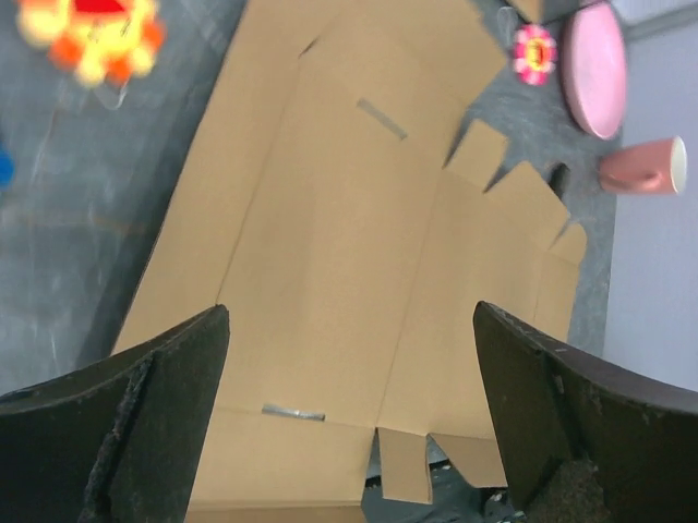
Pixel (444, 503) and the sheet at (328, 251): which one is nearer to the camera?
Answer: The sheet at (328, 251).
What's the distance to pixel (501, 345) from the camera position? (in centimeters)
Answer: 12.3 centimeters.
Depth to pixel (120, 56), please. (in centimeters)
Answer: 22.8 centimeters.
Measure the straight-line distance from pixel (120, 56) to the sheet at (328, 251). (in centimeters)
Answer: 18.4 centimeters.
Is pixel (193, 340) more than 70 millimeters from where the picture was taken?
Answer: Yes.
